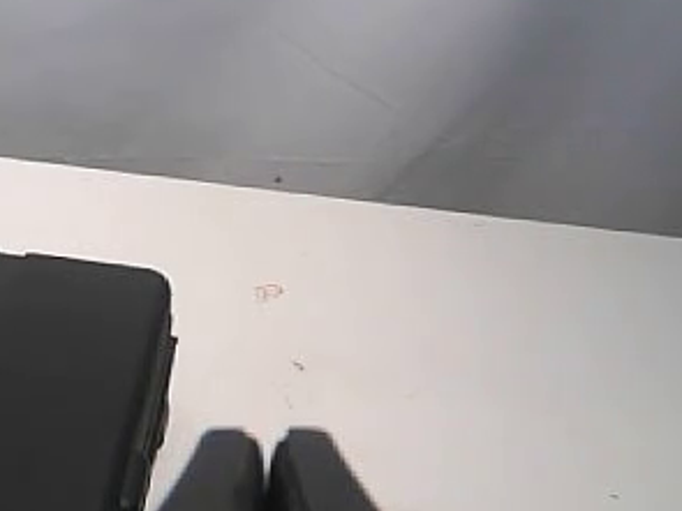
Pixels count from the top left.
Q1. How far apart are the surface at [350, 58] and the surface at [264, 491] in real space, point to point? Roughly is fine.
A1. 36 in.

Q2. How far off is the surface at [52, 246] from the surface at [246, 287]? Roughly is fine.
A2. 4 in.

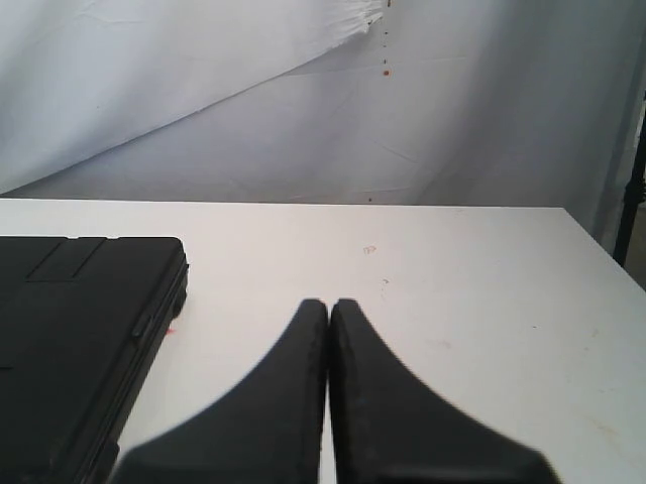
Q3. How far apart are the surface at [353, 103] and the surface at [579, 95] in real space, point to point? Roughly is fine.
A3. 16 in.

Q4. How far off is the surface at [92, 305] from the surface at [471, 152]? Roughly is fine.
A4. 31 in.

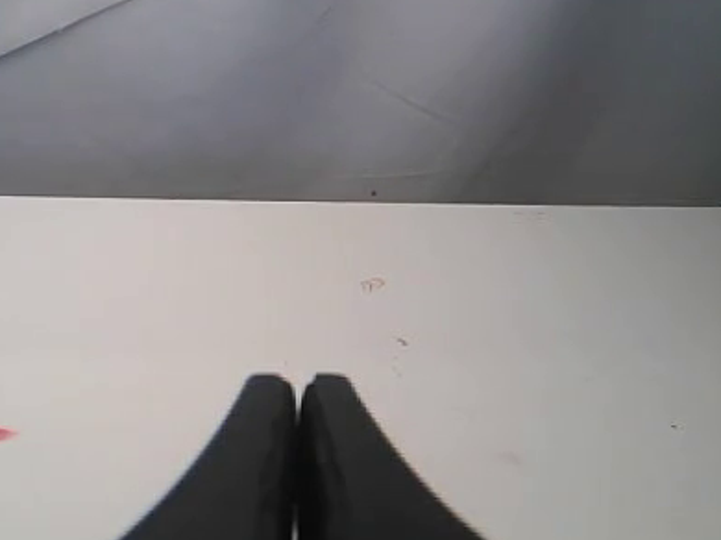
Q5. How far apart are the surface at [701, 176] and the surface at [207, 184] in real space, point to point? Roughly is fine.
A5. 21 in.

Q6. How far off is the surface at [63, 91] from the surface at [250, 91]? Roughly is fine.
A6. 8 in.

